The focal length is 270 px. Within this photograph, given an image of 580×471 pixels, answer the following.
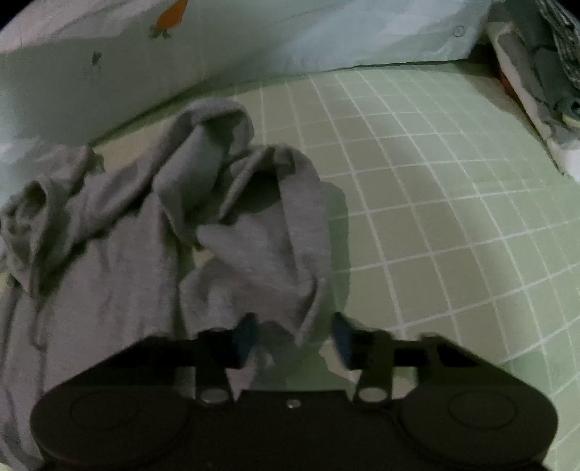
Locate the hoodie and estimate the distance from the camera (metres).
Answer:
(119, 261), 0.204 metres

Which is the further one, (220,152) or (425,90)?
(425,90)

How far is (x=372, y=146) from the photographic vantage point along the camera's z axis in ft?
0.799

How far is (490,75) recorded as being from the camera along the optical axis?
0.334 metres

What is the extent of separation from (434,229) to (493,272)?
6.0 centimetres

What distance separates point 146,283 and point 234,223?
8.4 cm

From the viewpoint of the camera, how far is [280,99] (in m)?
0.311

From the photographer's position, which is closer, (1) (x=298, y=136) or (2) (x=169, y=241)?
(2) (x=169, y=241)

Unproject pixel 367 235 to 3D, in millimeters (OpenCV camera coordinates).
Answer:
(52, -13, 194)

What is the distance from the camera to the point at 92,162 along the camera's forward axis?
0.907 feet

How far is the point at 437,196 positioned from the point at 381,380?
19.2 cm

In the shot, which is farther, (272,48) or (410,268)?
(272,48)

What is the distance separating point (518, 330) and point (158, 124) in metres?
0.479

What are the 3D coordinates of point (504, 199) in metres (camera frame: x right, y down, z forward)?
(0.195, -0.050, 0.195)

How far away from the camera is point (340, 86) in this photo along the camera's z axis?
1.037ft

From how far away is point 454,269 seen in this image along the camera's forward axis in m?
0.171

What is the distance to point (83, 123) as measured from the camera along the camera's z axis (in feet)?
1.020

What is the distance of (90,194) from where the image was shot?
23.1 centimetres
